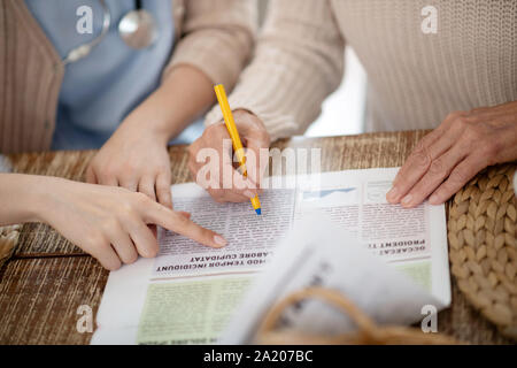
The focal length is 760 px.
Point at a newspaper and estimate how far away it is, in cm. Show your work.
Pixel: (254, 242)
Opposite edges: (102, 300), (444, 214)
Span in the image = √((444 − 102)² + (300 − 214)²) = 353 px
Real span ≈ 33.9 cm
Distance = focal length × real span / span in the image = 760 × 33.9 / 353 = 73.0 cm
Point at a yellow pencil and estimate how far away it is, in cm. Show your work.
Pixel: (234, 137)
Opposite edges: (218, 84), (259, 214)
Span in the image = √((259 − 218)² + (214 − 84)²) = 136 px
Real span ≈ 14.6 cm
Distance = focal length × real span / span in the image = 760 × 14.6 / 136 = 81.6 cm
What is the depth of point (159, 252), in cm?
76.6
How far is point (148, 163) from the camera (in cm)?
86.7
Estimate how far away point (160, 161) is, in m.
0.871
